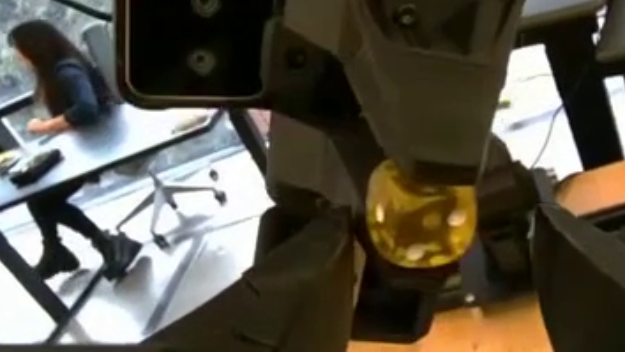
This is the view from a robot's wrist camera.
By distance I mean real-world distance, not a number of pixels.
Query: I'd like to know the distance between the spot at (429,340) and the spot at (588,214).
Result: 239 mm
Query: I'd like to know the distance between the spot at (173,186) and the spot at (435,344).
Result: 3328 mm
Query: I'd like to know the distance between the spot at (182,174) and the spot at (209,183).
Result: 265 mm
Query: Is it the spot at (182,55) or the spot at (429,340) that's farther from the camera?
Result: the spot at (429,340)
